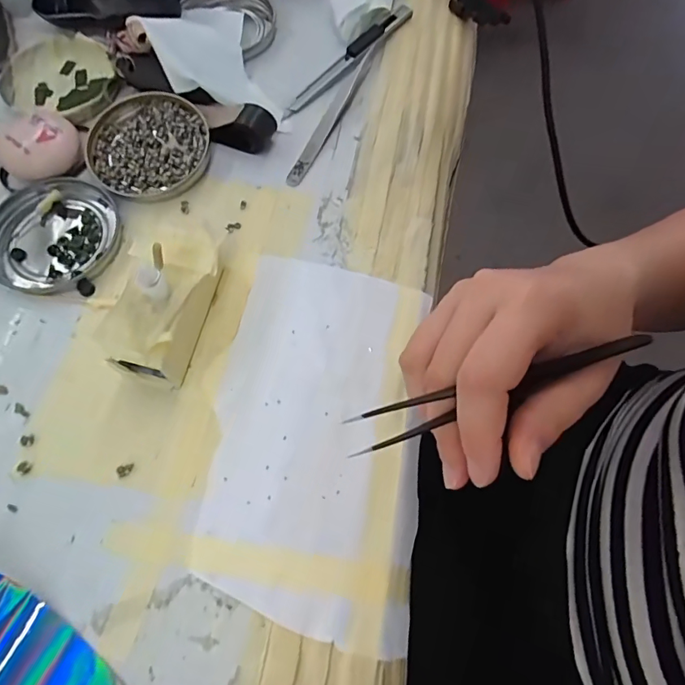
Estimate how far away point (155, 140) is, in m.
0.29
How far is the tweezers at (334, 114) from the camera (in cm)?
31.8
